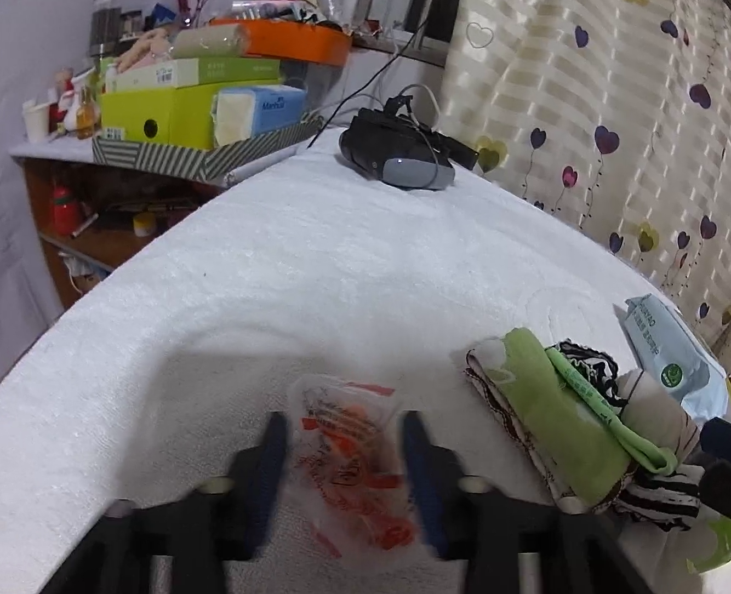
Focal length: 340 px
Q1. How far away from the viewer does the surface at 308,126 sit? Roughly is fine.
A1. 0.48 metres

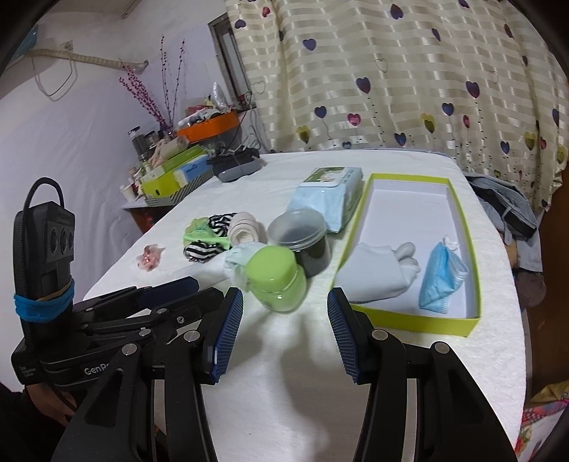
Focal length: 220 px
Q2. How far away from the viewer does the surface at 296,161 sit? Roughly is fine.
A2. 0.61 metres

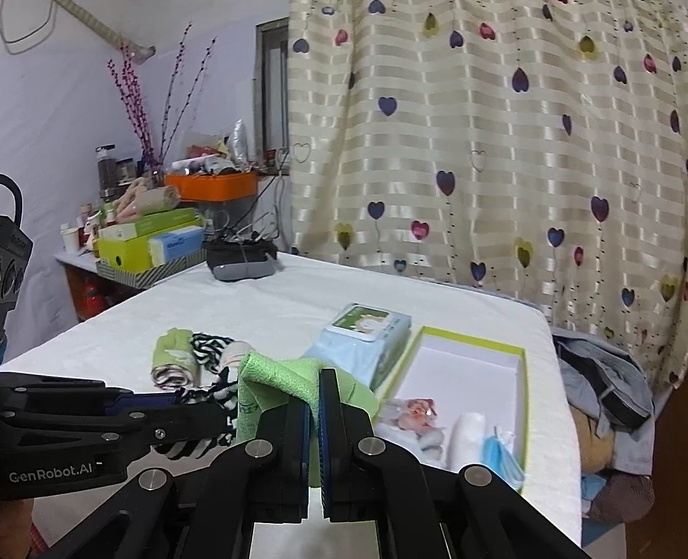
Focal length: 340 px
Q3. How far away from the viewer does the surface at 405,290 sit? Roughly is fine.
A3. 0.66 metres

